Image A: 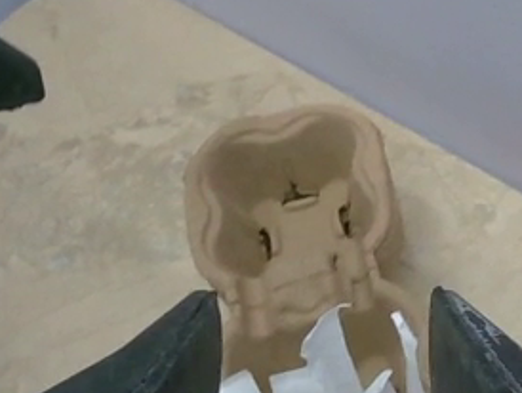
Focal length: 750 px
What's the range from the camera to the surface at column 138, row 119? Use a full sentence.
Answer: The range from the camera to the surface at column 138, row 119 is 544 mm.
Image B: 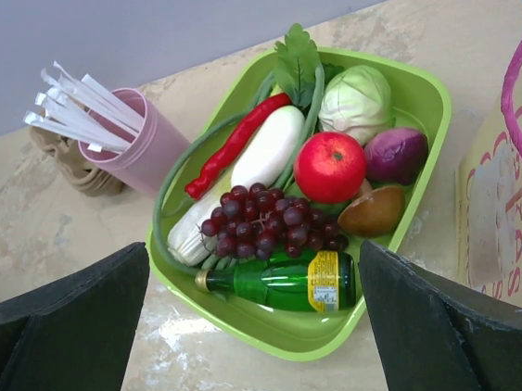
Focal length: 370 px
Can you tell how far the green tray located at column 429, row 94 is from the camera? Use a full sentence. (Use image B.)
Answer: Relative to the camera, the green tray located at column 429, row 94 sits at a depth of 413 mm.
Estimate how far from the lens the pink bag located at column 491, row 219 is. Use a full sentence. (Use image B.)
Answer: The distance from the camera to the pink bag located at column 491, row 219 is 292 mm.
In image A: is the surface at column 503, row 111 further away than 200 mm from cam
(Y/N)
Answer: Y
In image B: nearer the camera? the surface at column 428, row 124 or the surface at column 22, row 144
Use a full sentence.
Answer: Looking at the surface at column 428, row 124 and the surface at column 22, row 144, what sits nearer the lens is the surface at column 428, row 124.
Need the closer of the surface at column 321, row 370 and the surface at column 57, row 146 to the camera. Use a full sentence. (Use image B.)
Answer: Between the surface at column 321, row 370 and the surface at column 57, row 146, the lens is nearest to the surface at column 321, row 370.
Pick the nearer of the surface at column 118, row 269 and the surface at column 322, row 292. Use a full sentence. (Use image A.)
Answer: Comparing how far the surface at column 118, row 269 and the surface at column 322, row 292 are from the camera, the nearer is the surface at column 322, row 292.
